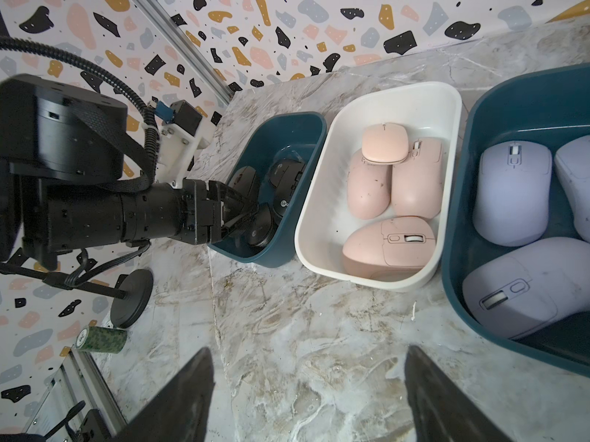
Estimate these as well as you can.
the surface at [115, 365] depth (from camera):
49.5 centimetres.
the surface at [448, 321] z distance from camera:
23.5 centimetres.
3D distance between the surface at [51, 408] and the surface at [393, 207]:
76.5 centimetres.
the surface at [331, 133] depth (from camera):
34.6 centimetres.
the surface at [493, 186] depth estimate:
23.1 centimetres.
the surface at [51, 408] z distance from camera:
54.3 centimetres.
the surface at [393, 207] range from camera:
30.2 centimetres.
